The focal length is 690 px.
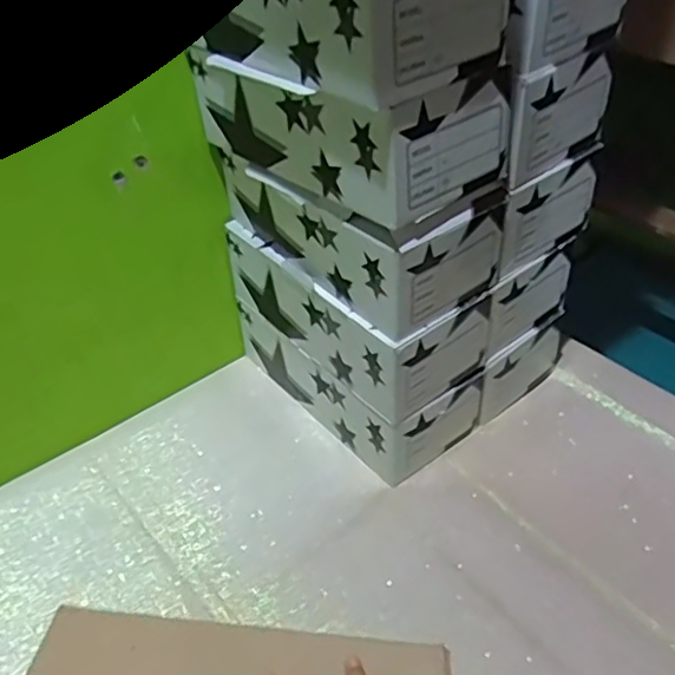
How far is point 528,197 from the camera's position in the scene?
23.02 inches

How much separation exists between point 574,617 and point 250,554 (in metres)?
0.287

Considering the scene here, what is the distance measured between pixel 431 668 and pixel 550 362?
0.414 meters

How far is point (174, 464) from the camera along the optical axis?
72.6cm

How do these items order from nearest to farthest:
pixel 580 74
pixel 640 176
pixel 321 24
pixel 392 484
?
1. pixel 321 24
2. pixel 580 74
3. pixel 392 484
4. pixel 640 176

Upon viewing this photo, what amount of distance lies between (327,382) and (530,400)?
23.1cm

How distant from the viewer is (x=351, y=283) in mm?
586

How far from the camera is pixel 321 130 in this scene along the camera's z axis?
19.98 inches

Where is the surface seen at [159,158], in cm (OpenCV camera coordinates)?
(-16.7, -16.8, 64.9)

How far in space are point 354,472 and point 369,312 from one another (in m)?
0.198

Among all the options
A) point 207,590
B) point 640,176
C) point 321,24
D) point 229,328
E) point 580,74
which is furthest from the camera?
point 640,176

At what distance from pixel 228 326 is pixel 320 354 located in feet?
0.541

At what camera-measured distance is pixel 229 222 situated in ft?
2.368

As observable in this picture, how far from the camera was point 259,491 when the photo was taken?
0.696 m

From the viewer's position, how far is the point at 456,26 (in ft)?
1.439

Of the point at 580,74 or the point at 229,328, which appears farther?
the point at 229,328

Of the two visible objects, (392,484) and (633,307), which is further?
(633,307)

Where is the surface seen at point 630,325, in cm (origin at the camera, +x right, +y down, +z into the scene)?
(49.6, -2.1, 116.8)

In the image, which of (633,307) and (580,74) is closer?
(580,74)

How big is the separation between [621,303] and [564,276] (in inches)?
21.79

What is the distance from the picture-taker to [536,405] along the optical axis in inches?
29.61

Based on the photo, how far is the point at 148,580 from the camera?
617mm

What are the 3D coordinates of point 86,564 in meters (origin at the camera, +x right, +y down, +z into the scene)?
(-0.228, 0.207, 0.629)
